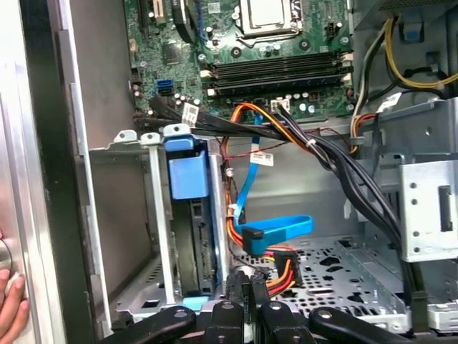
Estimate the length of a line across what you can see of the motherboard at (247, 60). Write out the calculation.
Physical size ≈ 24.0 cm
Opposite edges: (130, 60), (351, 60)
Size in pixels = 351 - 130 = 221 px
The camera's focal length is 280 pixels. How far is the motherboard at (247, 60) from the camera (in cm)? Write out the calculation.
Distance = focal length · physical size / size in pixels = 280 · 24.0 / 221 = 30.4 cm
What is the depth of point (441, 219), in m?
0.17
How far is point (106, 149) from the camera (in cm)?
18.6
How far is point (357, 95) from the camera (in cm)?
30.7
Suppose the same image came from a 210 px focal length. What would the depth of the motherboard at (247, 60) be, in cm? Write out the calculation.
Distance = focal length · physical size / size in pixels = 210 · 24.0 / 221 = 22.8 cm
